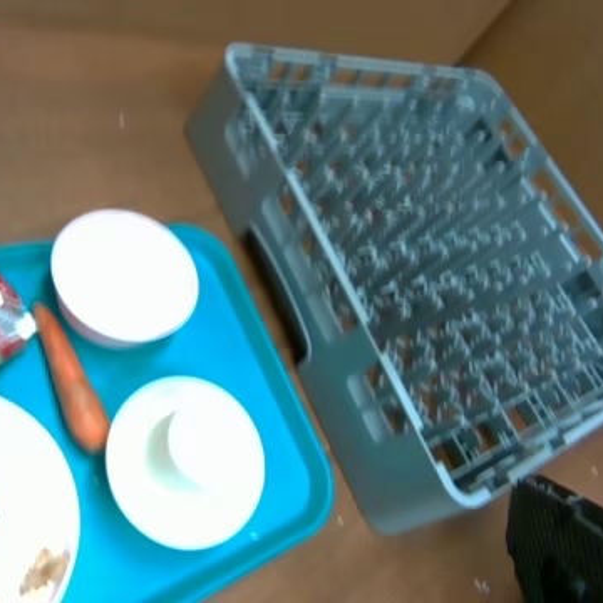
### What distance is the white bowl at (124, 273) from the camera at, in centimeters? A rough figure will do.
47 centimeters

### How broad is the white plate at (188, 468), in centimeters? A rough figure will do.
11 centimeters

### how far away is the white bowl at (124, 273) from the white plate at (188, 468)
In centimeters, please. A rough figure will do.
19 centimeters

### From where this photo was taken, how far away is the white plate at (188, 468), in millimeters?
344 millimeters

